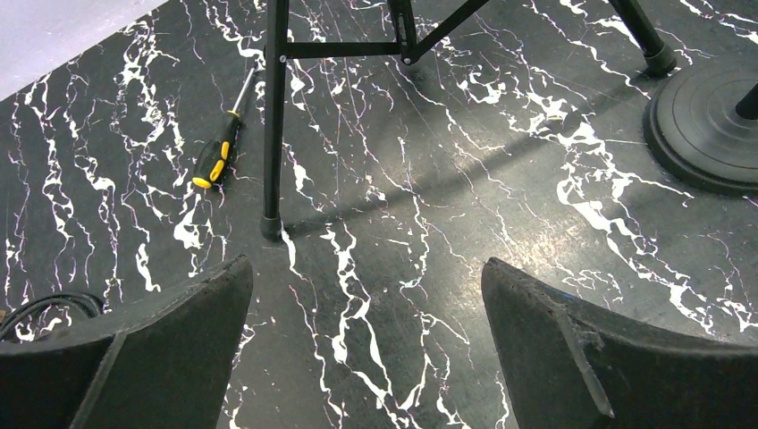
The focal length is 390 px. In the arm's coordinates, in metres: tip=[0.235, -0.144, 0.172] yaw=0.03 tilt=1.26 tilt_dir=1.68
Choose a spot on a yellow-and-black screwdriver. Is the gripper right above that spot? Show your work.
Yellow-and-black screwdriver: pixel (212, 163)
Spot straight below the gripper: (417, 316)
Offset right in the picture ≈ -0.191 m
Offset up in the picture ≈ 0.148 m
Picture right, in the arm's axes = (cos(yaw), sin(yaw)) = (cos(0.03), sin(0.03)) = (1.000, 0.030)
Picture up, in the arm's axes = (-sin(yaw), cos(yaw)) = (-0.030, 1.000)
Move = offset right × picture right + offset up × picture up = -0.191 × (1.000, 0.030) + 0.148 × (-0.030, 1.000) = (-0.195, 0.142) m
Goal = tip + move = (0.235, -0.144) + (-0.195, 0.142) = (0.040, -0.002) m
Distance to move = √((-0.195)² + 0.142²) = 0.241 m
Lined up (within 0.02 m)? 0.241 ≥ 0.02, so no
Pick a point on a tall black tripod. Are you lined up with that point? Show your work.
Tall black tripod: pixel (282, 49)
Spot straight below the gripper: (417, 316)
Offset right in the picture ≈ -0.062 m
Offset up in the picture ≈ 0.149 m
Picture right, in the arm's axes = (cos(yaw), sin(yaw)) = (cos(0.03), sin(0.03)) = (1.000, 0.030)
Picture up, in the arm's axes = (-sin(yaw), cos(yaw)) = (-0.030, 1.000)
Move = offset right × picture right + offset up × picture up = -0.062 × (1.000, 0.030) + 0.149 × (-0.030, 1.000) = (-0.066, 0.147) m
Goal = tip + move = (0.235, -0.144) + (-0.066, 0.147) = (0.169, 0.003) m
Distance to move = √((-0.066)² + 0.147²) = 0.161 m
Lined up (within 0.02 m)? 0.161 ≥ 0.02, so no
